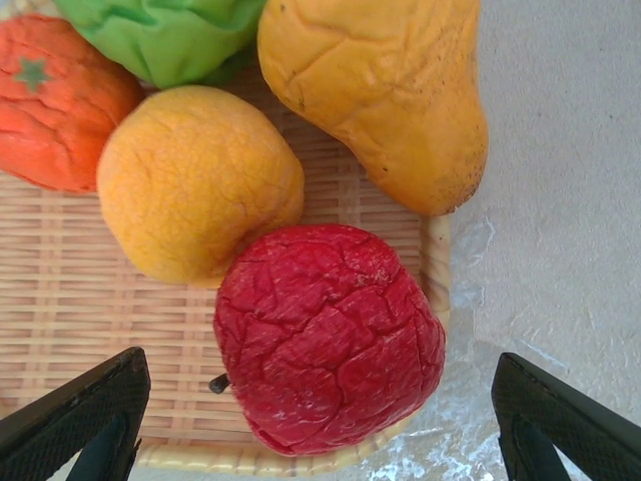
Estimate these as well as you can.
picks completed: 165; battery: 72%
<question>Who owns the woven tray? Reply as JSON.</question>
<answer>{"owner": null, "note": "can't tell from the photo"}</answer>
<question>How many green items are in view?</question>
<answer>Just one.</answer>
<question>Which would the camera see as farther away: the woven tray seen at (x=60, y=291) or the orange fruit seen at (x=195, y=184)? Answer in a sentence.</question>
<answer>Between the woven tray seen at (x=60, y=291) and the orange fruit seen at (x=195, y=184), the more distant from the lens is the woven tray.</answer>
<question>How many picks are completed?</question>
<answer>165 picks have been completed.</answer>
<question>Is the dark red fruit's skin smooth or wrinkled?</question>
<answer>The dark red fruit's skin is wrinkled.</answer>
